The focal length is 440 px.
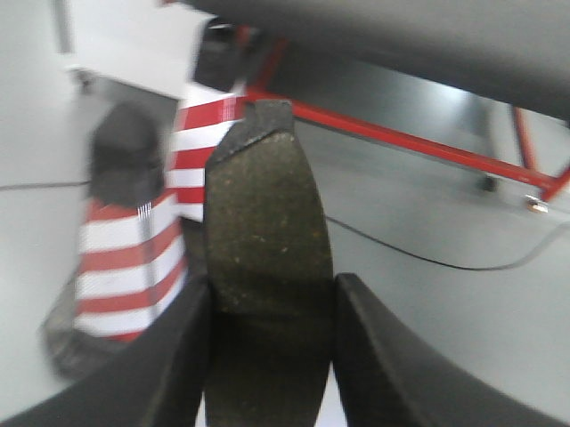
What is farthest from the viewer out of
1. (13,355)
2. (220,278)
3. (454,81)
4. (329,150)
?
(329,150)

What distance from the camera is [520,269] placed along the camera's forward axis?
1.524 meters

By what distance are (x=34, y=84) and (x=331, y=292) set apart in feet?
6.230

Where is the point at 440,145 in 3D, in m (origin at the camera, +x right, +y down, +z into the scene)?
(0.639, -0.186, 1.681)

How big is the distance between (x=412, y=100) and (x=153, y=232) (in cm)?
164.0

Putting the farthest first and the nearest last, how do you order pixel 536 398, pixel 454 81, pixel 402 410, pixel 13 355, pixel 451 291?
pixel 451 291 > pixel 536 398 > pixel 13 355 > pixel 454 81 > pixel 402 410

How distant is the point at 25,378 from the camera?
1.004 m

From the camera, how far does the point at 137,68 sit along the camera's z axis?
157.0 cm

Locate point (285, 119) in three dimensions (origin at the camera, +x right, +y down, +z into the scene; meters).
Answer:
(0.004, -0.022, 0.131)

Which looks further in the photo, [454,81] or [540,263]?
[540,263]

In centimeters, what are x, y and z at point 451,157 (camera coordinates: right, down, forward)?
(67.7, -13.7, 167.4)

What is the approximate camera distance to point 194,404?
0.101 metres

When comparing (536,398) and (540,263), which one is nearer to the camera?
(536,398)

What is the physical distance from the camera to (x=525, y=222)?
1.684 m

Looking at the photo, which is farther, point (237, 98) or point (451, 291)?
point (451, 291)

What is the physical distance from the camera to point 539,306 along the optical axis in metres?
1.429

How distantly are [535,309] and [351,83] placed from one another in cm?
123.5

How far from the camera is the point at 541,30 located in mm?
907

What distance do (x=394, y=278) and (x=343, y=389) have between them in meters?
1.361

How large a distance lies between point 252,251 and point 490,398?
0.066 m

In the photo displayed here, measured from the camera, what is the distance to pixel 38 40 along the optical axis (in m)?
1.916

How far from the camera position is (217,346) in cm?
11.9

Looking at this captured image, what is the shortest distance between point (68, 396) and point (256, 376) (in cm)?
5.9
